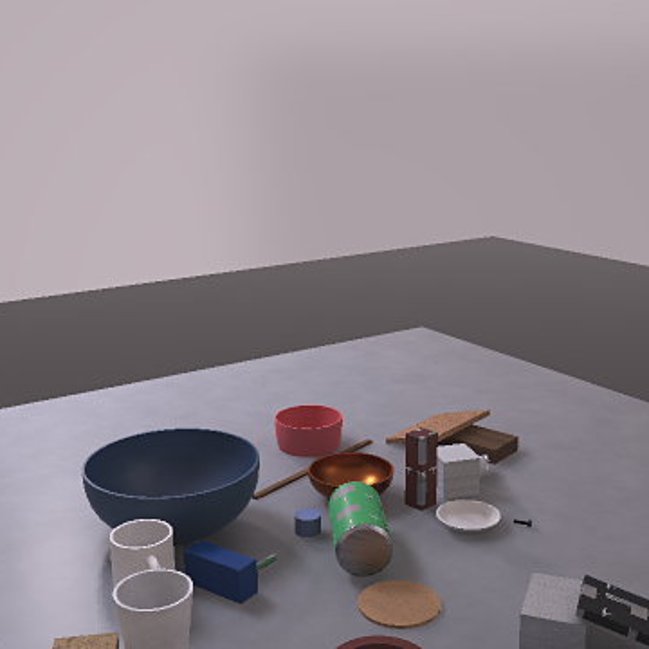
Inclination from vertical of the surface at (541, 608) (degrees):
89°
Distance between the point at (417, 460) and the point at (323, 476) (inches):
6 in
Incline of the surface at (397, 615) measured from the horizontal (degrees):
1°
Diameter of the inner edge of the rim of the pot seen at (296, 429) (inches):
4 in
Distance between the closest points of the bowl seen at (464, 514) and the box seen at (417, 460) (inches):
1 in
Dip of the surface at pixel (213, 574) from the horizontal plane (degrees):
90°
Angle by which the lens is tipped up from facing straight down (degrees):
75°
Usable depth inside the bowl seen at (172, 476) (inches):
4 in
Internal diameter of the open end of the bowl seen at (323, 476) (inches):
4 in
